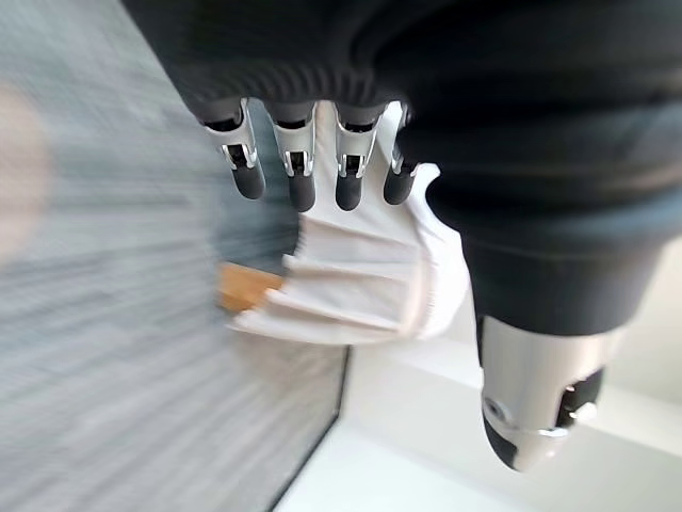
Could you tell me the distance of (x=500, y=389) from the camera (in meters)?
0.106

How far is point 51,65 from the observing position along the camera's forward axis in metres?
0.556

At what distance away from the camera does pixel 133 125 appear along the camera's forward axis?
69.7cm

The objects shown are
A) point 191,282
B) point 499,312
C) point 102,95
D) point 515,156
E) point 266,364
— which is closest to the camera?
point 515,156

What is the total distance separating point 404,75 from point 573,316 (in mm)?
65

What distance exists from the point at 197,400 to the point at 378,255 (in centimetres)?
75.6

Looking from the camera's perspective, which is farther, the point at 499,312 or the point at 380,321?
the point at 380,321

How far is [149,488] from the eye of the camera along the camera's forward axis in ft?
3.139

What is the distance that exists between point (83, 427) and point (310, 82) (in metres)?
0.958

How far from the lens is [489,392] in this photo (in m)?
0.111

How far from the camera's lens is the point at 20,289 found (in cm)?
58.8

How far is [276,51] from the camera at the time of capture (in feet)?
0.235

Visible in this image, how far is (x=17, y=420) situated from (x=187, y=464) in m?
0.577

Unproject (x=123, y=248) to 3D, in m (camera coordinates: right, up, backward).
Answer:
(-0.490, 0.056, -0.735)

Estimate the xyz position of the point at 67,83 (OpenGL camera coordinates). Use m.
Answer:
(-0.487, 0.330, -0.583)

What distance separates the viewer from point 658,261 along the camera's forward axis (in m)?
0.071

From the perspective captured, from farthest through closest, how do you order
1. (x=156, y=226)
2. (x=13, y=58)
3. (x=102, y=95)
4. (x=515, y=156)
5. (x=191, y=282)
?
(x=191, y=282)
(x=156, y=226)
(x=102, y=95)
(x=13, y=58)
(x=515, y=156)

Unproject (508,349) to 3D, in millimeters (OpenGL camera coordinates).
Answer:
(45, -21, -95)

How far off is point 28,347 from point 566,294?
84.3 cm

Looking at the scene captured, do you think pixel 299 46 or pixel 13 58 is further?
pixel 13 58

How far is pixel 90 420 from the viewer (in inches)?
29.65

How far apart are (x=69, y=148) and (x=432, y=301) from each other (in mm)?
801

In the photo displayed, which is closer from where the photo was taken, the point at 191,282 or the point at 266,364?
the point at 191,282
